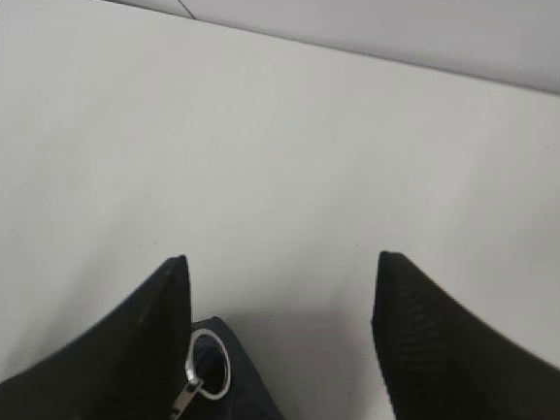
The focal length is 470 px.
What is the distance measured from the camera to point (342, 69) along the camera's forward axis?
37.0cm

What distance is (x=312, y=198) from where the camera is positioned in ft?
1.129

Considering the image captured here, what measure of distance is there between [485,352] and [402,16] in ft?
0.959

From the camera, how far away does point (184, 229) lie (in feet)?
1.281

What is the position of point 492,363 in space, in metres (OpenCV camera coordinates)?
(0.033, 0.023, 0.074)

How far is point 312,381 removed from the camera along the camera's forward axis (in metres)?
0.304

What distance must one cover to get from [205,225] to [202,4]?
22.1cm

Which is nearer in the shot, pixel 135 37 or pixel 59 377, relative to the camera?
pixel 59 377

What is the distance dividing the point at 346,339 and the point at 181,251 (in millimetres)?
153

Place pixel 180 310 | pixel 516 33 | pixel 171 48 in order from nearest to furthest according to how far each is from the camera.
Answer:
pixel 180 310, pixel 516 33, pixel 171 48

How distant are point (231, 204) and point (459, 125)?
177mm

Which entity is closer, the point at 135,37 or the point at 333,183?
the point at 333,183

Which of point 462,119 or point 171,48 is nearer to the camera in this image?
point 462,119

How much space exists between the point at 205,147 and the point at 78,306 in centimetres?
17.4

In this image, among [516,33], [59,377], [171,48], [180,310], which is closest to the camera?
[59,377]

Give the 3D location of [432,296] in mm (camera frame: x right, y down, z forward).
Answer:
(30, 17, 95)

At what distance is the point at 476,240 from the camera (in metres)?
0.284

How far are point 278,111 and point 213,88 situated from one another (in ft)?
0.258

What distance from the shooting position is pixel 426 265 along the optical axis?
29.3cm

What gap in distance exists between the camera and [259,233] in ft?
1.168

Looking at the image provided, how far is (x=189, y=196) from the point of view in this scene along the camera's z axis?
15.72 inches

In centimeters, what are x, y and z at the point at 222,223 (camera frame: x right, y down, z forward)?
(-4.5, 1.1, 37.5)

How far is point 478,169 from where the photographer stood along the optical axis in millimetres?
296
